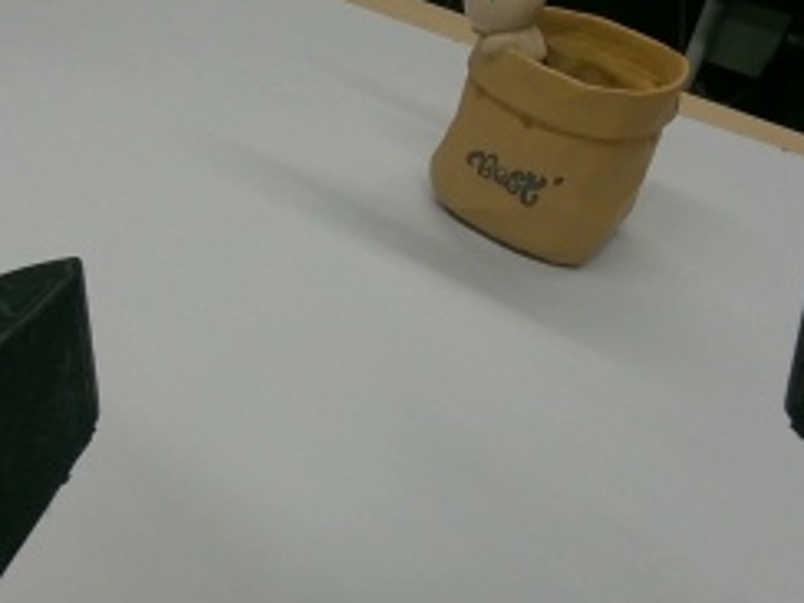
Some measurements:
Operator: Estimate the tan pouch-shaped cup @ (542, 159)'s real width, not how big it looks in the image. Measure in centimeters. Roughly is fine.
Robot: Measured across, the tan pouch-shaped cup @ (542, 159) comes to 7 centimeters.
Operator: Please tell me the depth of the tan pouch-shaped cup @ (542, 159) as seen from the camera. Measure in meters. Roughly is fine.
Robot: In this image, the depth of the tan pouch-shaped cup @ (542, 159) is roughly 0.26 meters.
